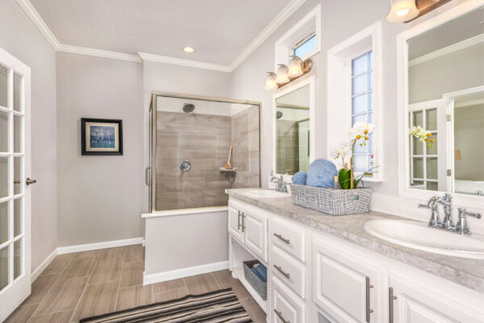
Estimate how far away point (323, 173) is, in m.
1.549
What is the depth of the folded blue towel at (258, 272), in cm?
210.5
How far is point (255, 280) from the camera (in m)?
2.109
